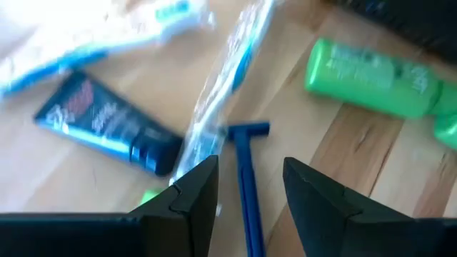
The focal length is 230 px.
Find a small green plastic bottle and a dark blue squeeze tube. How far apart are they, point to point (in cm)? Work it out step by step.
Small green plastic bottle: pixel (371, 71), depth ~ 14.6 cm
Dark blue squeeze tube: pixel (108, 133), depth ~ 13.8 cm
Gap across the image ~ 16.8 cm
Depth gap = 14.6 - 13.8 = 0.8 cm
Total distance = sqrt(gap across the image**2 + depth gap**2) = sqrt(16.8**2 + 0.8**2) = 16.8 cm
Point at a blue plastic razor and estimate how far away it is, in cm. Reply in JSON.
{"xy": [246, 175], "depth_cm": 14.2}
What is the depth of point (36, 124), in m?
0.15
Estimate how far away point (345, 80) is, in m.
0.15
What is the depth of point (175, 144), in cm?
13.3
